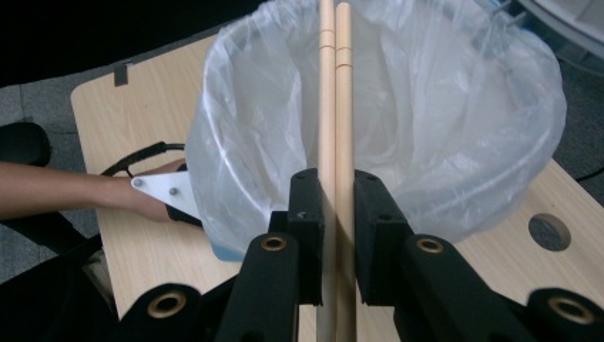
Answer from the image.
(1) How much distance lies between the surface at column 445, row 181 and the surface at column 235, row 230, point to point? Use centimeters. A rough figure will do.
Solution: 13 centimeters
(2) Is the surface at column 140, row 43 or the surface at column 63, row 178 the nearer one?
Solution: The surface at column 63, row 178
(3) What is the depth value of the surface at column 432, row 203? Use centimeters. A rough figure will do.
Solution: 16 centimeters
